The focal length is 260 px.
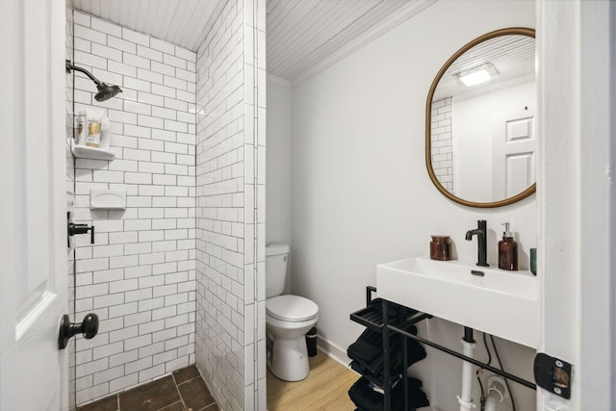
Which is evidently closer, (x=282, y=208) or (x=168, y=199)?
(x=168, y=199)

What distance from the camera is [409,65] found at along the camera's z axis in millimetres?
1637

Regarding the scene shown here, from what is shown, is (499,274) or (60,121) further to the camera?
(499,274)

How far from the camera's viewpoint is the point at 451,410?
1.39 metres

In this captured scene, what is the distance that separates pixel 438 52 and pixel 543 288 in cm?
155

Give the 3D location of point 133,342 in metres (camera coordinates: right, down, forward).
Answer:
(-1.24, 0.97, 1.81)

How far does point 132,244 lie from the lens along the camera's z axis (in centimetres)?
183

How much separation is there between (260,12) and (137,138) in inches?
47.6

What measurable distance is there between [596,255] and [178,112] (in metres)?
2.33

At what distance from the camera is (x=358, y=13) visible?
5.58ft

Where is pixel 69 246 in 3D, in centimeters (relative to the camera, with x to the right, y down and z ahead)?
(-99, 17, 106)

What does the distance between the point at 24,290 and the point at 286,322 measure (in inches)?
60.0

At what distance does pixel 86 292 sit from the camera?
1.67 meters

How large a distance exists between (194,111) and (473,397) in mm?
2608

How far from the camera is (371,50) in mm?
1867

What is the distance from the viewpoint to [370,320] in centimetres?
134

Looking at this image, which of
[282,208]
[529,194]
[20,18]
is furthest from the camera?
[282,208]

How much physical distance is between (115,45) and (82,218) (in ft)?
3.99

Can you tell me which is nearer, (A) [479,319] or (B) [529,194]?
(A) [479,319]

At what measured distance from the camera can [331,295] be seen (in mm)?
2156

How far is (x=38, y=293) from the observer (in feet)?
1.60

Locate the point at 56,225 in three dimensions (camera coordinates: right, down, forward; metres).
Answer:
(-0.60, 0.05, 0.61)

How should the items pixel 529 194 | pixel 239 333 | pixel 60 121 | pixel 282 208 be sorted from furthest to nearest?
pixel 282 208 > pixel 239 333 > pixel 529 194 > pixel 60 121
